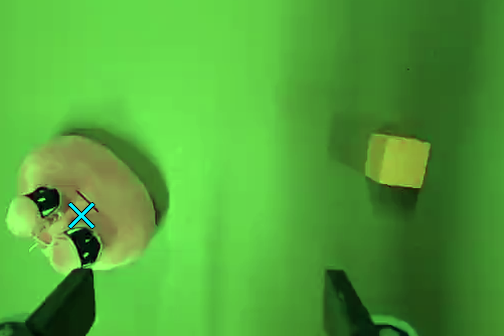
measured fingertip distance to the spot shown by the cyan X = 13 inches
